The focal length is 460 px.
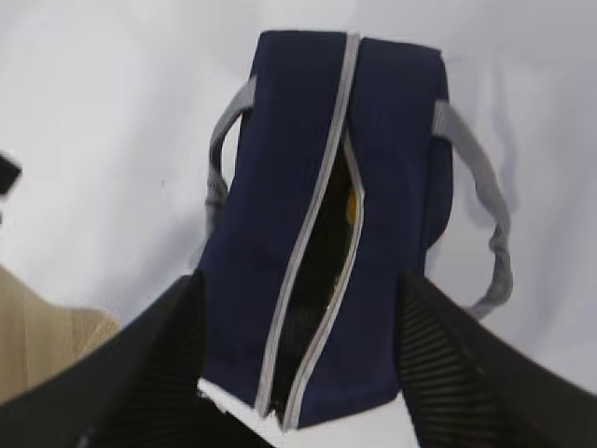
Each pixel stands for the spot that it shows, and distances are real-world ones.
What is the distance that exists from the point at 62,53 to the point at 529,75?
1.754ft

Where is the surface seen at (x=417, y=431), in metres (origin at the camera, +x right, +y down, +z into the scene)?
(0.026, 0.049, 0.101)

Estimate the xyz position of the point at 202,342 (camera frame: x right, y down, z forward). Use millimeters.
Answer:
(-25, 34, 117)

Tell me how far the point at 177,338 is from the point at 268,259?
0.12 meters

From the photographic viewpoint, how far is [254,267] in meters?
0.22

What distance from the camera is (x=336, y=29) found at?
507mm

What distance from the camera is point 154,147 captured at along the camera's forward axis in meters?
0.51

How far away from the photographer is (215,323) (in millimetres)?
220

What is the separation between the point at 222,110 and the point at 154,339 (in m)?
0.44

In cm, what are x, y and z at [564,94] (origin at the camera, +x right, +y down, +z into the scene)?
(25.3, -10.7, 44.2)

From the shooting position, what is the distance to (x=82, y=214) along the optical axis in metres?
0.50

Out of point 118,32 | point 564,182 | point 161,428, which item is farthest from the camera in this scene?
point 118,32

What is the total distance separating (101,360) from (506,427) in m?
0.06

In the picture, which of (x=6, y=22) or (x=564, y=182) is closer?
(x=564, y=182)

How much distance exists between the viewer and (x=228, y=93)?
51.1cm

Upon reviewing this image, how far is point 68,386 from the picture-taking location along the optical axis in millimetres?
70

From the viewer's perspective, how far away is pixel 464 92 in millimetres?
464

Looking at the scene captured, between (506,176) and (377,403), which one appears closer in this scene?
(377,403)

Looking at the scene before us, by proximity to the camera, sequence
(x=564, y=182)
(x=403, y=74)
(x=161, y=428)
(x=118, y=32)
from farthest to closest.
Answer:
(x=118, y=32)
(x=564, y=182)
(x=403, y=74)
(x=161, y=428)

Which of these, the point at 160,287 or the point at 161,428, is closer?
the point at 161,428

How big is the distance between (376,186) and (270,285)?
0.07 meters

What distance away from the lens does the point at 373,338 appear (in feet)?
0.72

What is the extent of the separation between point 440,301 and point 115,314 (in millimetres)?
444
